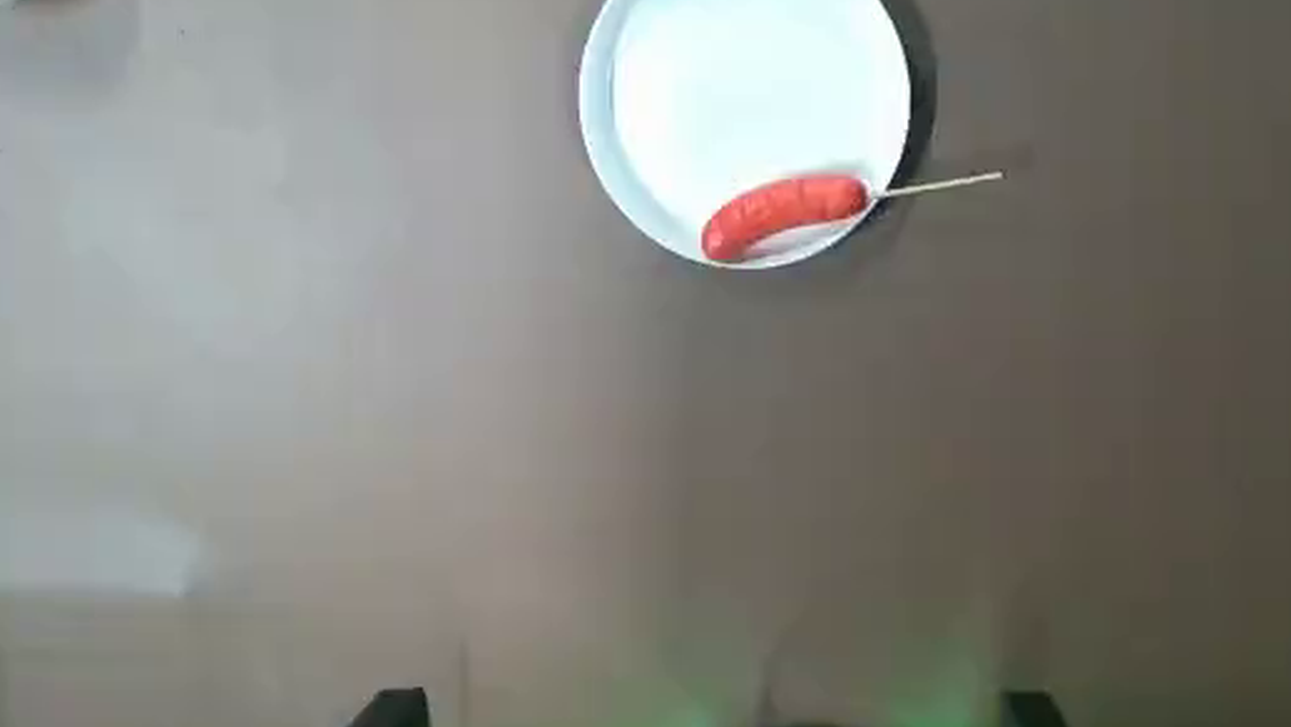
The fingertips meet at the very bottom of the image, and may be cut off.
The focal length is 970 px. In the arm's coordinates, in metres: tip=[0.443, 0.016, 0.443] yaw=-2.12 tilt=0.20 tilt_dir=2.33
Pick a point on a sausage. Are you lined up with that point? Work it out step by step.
Sausage: pixel (797, 202)
Going straight down, the gripper lands at: (801, 231)
Gap right in the picture: about -0.002 m
Gap up in the picture: about 0.019 m
Picture right, in the arm's axes = (cos(yaw), sin(yaw)) = (cos(-2.12), sin(-2.12)) = (-0.522, -0.853)
Picture up, in the arm's axes = (-sin(yaw), cos(yaw)) = (0.853, -0.522)
Move = gap right * picture right + gap up * picture up = -0.002 * (-0.522, -0.853) + 0.019 * (0.853, -0.522) = (0.017, -0.008) m
New position = tip + move = (0.443, 0.016) + (0.017, -0.008) = (0.460, 0.008) m
Distance to move = sqrt(0.017^2 + (-0.008)^2) = 0.019 m
Lined up (within 0.02 m)? 0.019 < 0.02, so yes
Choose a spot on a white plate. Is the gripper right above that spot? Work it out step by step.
White plate: pixel (747, 65)
Going straight down, the gripper lands at: (801, 231)
Gap right in the picture: about -0.030 m
Gap up in the picture: about 0.092 m
Picture right, in the arm's axes = (cos(yaw), sin(yaw)) = (cos(-2.12), sin(-2.12)) = (-0.522, -0.853)
Picture up, in the arm's axes = (-sin(yaw), cos(yaw)) = (0.853, -0.522)
Move = gap right * picture right + gap up * picture up = -0.030 * (-0.522, -0.853) + 0.092 * (0.853, -0.522) = (0.094, -0.022) m
New position = tip + move = (0.443, 0.016) + (0.094, -0.022) = (0.537, -0.006) m
Distance to move = sqrt(0.094^2 + (-0.022)^2) = 0.097 m
Lined up (within 0.02 m)? 0.097 >= 0.02, so no
